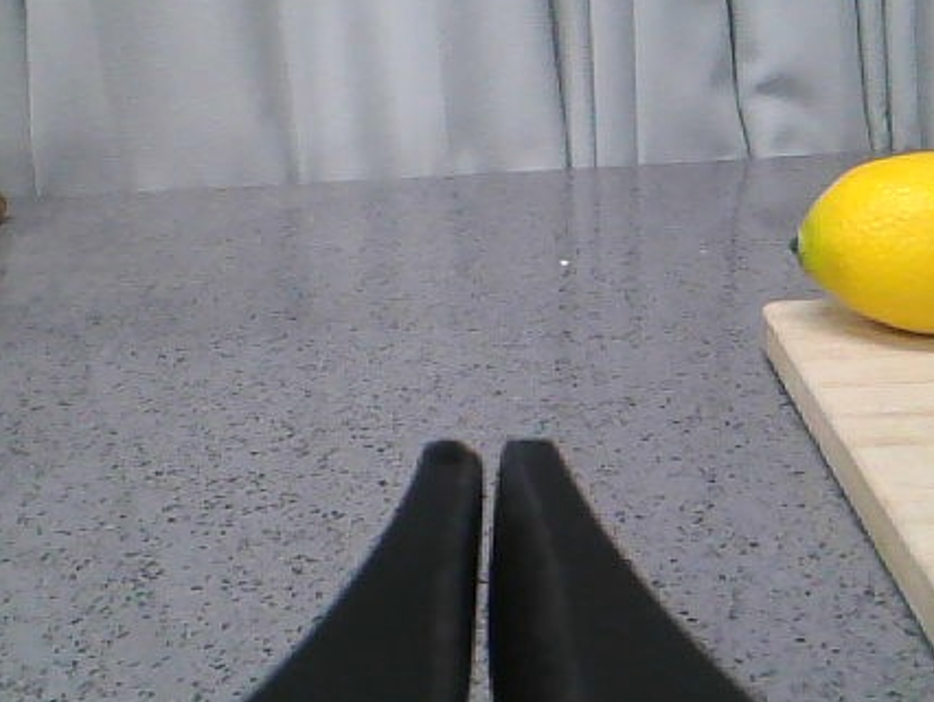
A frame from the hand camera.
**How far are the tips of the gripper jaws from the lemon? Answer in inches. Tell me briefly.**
Straight-line range from the fingertips to the lemon: 11.4 inches.

